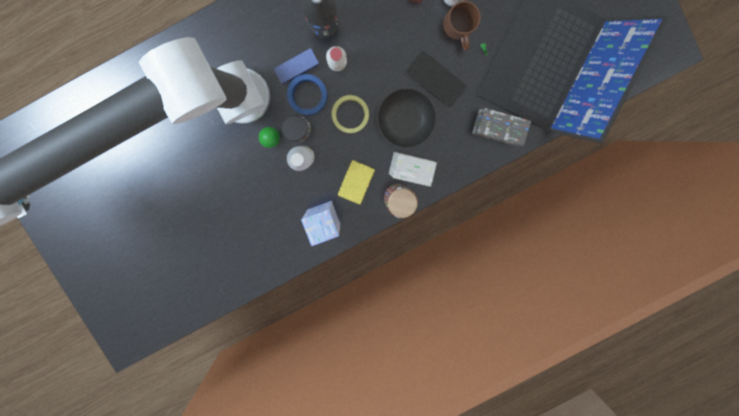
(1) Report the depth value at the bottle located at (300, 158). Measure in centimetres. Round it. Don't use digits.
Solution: One hundred thirty centimetres.
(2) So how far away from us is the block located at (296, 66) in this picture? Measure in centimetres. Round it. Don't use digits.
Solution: One hundred forty-two centimetres.
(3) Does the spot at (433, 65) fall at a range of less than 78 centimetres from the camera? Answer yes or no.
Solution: No.
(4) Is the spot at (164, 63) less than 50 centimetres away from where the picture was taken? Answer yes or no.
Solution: No.
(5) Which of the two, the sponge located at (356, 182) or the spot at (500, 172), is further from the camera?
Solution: The spot at (500, 172).
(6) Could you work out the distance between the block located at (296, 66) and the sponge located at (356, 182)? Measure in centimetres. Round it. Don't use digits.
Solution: Thirty-four centimetres.
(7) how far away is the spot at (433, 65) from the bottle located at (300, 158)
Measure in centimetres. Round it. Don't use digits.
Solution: Forty-five centimetres.
